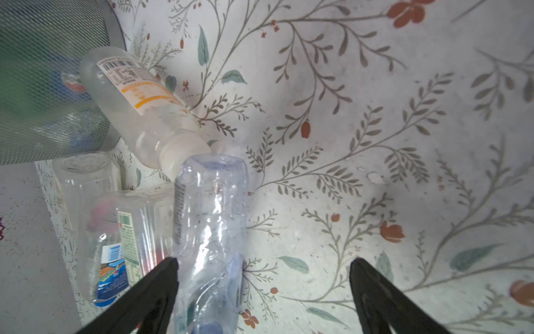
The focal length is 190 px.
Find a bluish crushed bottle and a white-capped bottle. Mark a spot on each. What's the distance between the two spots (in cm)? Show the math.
Bluish crushed bottle: pixel (212, 180), depth: about 12.4 cm
White-capped bottle: pixel (156, 127), depth: about 14.2 cm
Gap across the image: about 6.0 cm
Depth gap = 14.2 - 12.4 = 1.8 cm
Distance = sqrt(gap across the image^2 + depth gap^2) = sqrt(6.0^2 + 1.8^2) = 6.3 cm
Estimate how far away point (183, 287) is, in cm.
13.7
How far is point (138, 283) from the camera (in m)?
0.07
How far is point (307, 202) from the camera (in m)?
0.14
